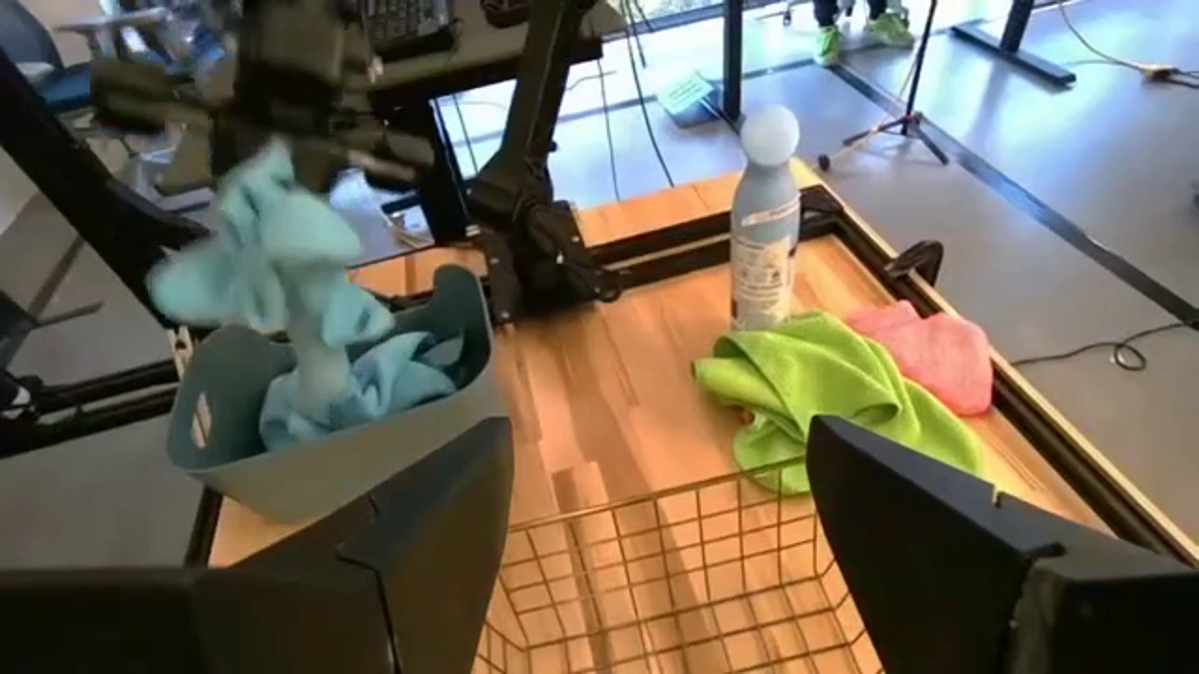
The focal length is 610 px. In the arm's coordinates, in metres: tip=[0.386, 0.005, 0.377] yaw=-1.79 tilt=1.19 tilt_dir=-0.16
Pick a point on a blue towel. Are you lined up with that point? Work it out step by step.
Blue towel: pixel (255, 278)
Going straight down, the gripper lands: below the picture
Gap right in the picture: about -0.249 m
Gap up in the picture: about 0.232 m
Picture right, in the arm's axes = (cos(yaw), sin(yaw)) = (cos(-1.79), sin(-1.79)) = (-0.217, -0.976)
Picture up, in the arm's axes = (-sin(yaw), cos(yaw)) = (0.976, -0.217)
Move = gap right * picture right + gap up * picture up = -0.249 * (-0.217, -0.976) + 0.232 * (0.976, -0.217) = (0.280, 0.193) m
Goal = tip + move = (0.386, 0.005) + (0.280, 0.193) = (0.666, 0.198) m
Length of the move = sqrt(0.280^2 + 0.193^2) = 0.340 m
Lined up (within 0.02 m)? 0.340 >= 0.02, so no
